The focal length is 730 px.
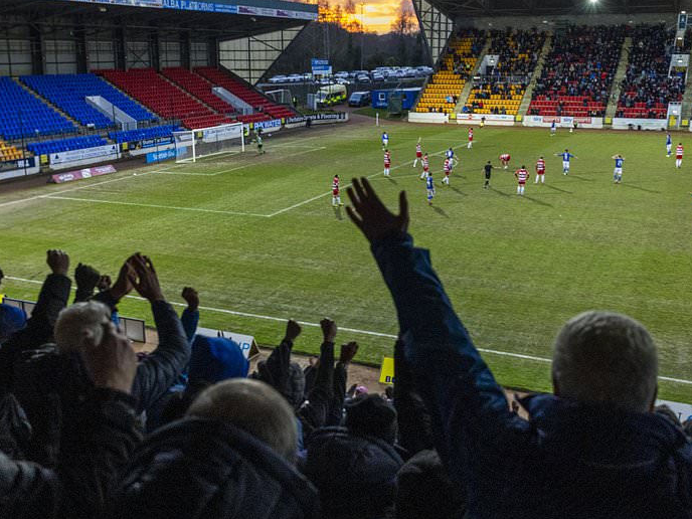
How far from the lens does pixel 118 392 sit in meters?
2.46

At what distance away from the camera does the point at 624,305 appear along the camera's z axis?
16.4 m

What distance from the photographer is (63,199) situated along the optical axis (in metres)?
30.3

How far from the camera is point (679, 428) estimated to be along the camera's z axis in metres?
2.29

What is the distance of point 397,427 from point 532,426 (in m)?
3.11

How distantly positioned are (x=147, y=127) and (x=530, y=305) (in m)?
37.4

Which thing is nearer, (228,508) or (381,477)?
(228,508)

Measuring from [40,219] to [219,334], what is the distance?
16324mm

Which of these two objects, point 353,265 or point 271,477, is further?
point 353,265

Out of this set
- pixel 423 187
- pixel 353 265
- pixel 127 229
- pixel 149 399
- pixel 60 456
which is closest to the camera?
pixel 60 456

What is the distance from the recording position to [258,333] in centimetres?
1516

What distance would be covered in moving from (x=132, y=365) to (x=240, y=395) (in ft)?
2.23

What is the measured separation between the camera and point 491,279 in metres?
18.6

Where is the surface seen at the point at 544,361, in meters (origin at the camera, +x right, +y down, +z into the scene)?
(3.74, 1.92, 13.76)

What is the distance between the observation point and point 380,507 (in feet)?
11.1

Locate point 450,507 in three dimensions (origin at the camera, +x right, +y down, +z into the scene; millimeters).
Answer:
(418, 996, 2950)

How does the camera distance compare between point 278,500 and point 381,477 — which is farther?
point 381,477

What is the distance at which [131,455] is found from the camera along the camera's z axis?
237cm

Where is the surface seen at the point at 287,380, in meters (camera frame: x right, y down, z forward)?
(-0.49, 1.00, 6.06)

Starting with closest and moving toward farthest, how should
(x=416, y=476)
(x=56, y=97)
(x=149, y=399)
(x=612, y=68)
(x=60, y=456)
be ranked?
(x=60, y=456) < (x=416, y=476) < (x=149, y=399) < (x=56, y=97) < (x=612, y=68)

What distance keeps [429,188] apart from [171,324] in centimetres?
2467

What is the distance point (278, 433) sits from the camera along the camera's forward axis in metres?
2.02

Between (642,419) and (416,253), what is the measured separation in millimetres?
939
